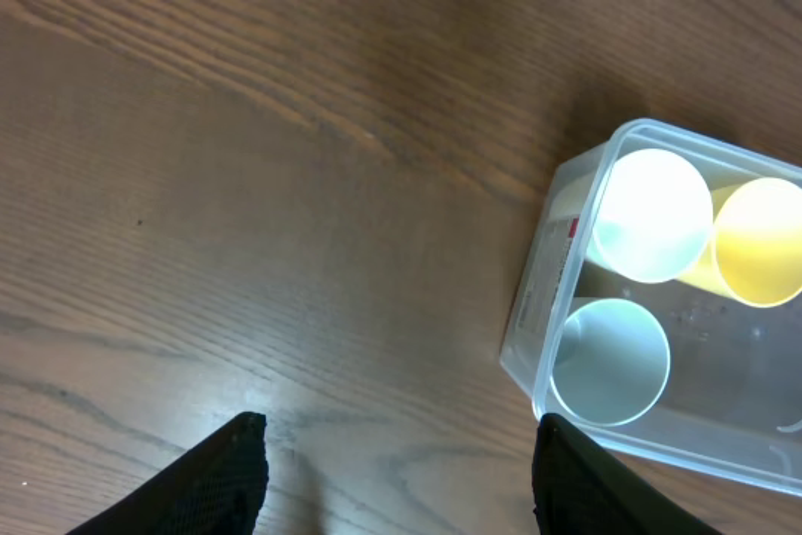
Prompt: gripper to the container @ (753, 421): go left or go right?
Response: Right, judging by the image.

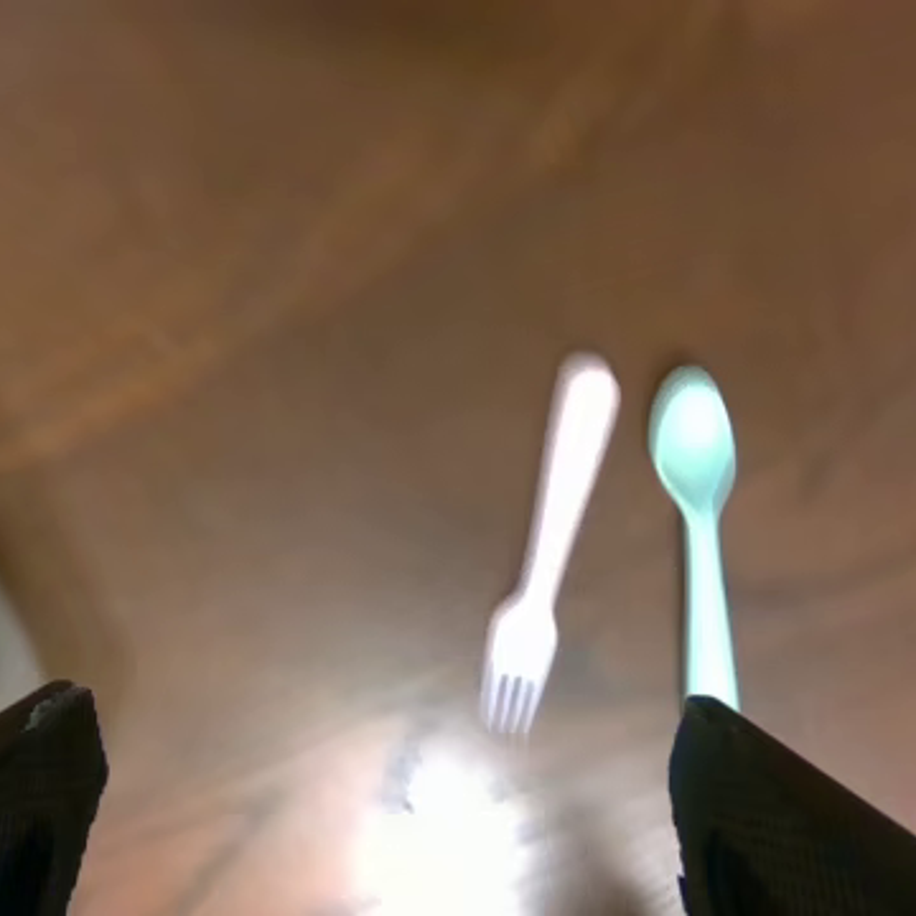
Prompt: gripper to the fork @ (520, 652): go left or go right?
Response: Right, judging by the image.

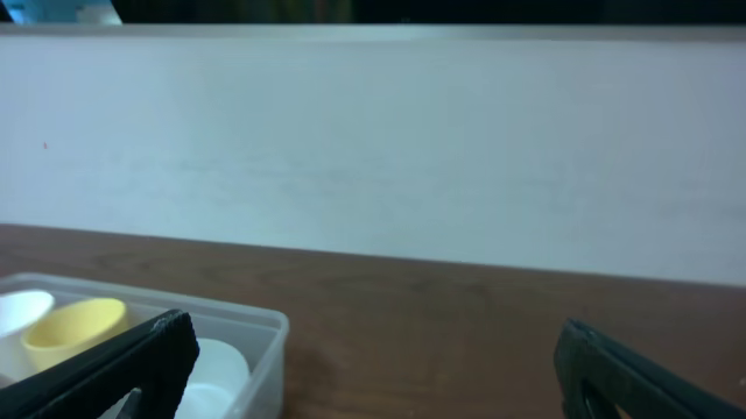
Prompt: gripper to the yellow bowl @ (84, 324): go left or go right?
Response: Left, judging by the image.

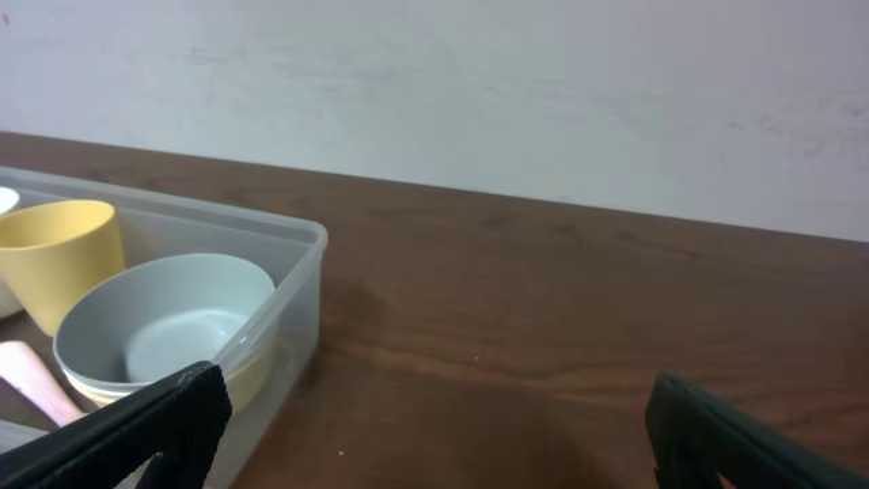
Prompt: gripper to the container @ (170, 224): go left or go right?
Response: Left, judging by the image.

